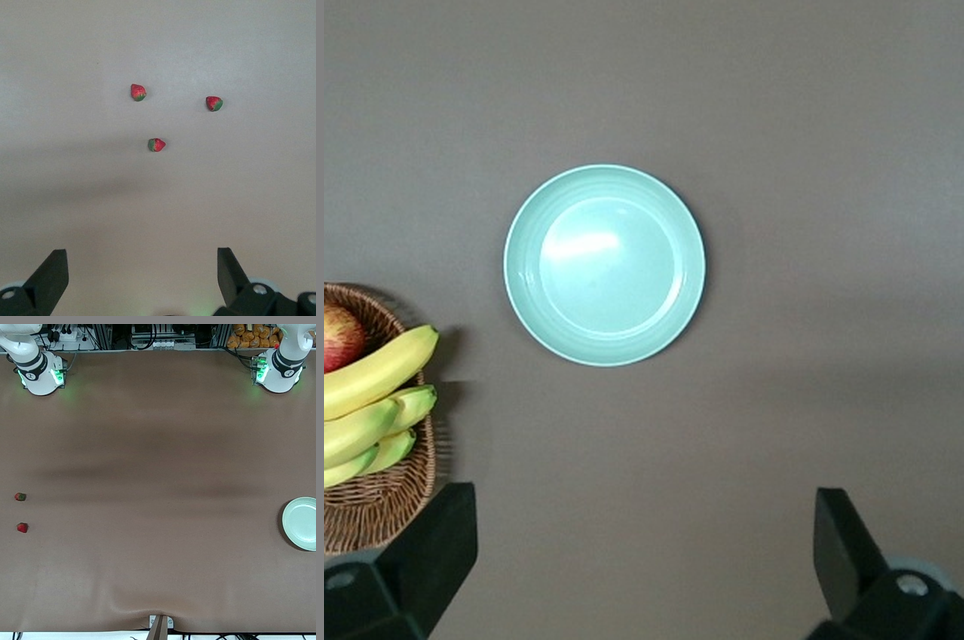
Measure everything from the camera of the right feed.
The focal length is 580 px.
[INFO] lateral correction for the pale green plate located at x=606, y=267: left
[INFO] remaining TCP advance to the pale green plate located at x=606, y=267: 42.7 cm
